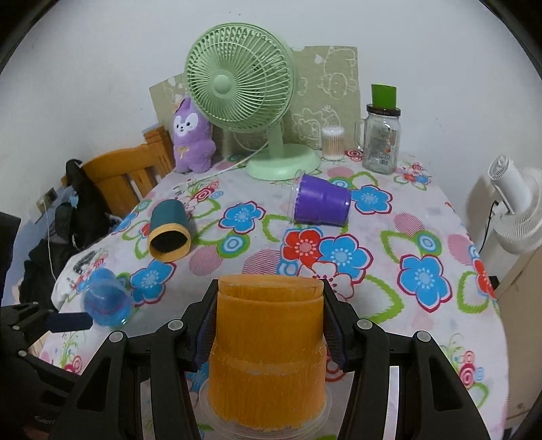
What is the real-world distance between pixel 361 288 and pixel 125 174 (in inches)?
35.93

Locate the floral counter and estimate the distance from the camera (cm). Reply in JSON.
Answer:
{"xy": [423, 210], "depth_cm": 28.5}

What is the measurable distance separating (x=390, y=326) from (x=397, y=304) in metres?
0.029

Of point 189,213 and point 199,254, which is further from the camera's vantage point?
point 189,213

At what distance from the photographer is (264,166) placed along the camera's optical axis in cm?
43.4

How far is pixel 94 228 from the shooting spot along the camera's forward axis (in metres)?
0.728

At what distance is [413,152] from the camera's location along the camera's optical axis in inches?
17.84

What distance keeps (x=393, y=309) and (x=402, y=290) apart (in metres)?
0.028

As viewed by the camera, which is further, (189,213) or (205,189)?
(205,189)

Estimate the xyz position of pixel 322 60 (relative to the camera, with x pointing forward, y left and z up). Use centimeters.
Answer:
(36.0, -12.7, 40.7)

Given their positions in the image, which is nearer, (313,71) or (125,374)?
(125,374)

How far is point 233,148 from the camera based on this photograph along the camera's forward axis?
578 millimetres

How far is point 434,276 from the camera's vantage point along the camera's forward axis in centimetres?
19.7

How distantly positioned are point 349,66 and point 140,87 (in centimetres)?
62.2

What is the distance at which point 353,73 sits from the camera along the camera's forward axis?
364 mm

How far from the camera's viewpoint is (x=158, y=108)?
51.1 centimetres

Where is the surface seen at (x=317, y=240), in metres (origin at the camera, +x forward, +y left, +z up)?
(0.279, -0.066, -0.013)

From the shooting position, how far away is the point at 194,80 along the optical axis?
0.283m
